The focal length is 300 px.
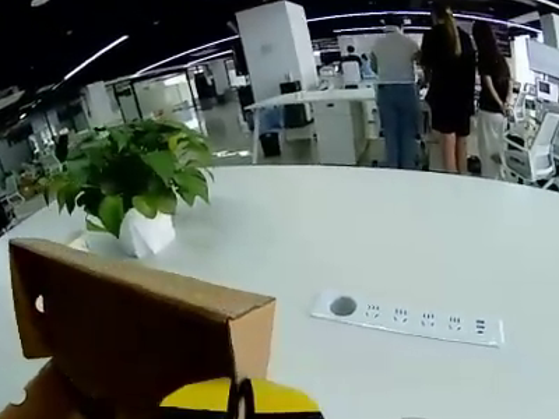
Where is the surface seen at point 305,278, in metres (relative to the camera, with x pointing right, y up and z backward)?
(0.044, -0.114, -0.482)

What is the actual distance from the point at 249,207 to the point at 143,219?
0.918ft

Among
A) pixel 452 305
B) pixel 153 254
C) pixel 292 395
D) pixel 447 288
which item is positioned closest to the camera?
pixel 292 395

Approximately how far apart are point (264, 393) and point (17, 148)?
267.11 inches

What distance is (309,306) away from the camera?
16.57 inches

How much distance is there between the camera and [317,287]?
457mm

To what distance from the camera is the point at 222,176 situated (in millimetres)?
1028

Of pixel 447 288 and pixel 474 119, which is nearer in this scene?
pixel 447 288

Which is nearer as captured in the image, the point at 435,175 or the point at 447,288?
the point at 447,288

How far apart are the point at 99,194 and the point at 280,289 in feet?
1.287

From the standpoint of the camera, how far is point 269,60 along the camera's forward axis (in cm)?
492.4

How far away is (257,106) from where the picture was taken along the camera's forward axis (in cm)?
356.9

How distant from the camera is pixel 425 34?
1.804m

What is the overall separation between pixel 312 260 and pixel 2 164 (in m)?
6.561

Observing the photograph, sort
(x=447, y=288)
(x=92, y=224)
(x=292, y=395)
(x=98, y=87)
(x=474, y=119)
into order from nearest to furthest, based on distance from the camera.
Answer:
1. (x=292, y=395)
2. (x=447, y=288)
3. (x=92, y=224)
4. (x=474, y=119)
5. (x=98, y=87)

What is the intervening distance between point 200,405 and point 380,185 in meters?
0.773

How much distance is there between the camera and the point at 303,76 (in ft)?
16.190

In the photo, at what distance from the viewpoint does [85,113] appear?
524.8cm

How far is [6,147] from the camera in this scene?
3943 mm

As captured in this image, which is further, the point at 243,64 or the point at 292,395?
the point at 243,64

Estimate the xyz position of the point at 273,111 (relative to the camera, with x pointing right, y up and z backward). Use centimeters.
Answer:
(-6.2, 142.9, -411.5)

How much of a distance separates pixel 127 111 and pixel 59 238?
18.909 feet

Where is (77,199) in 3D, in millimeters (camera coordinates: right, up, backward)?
(-412, 32, -506)
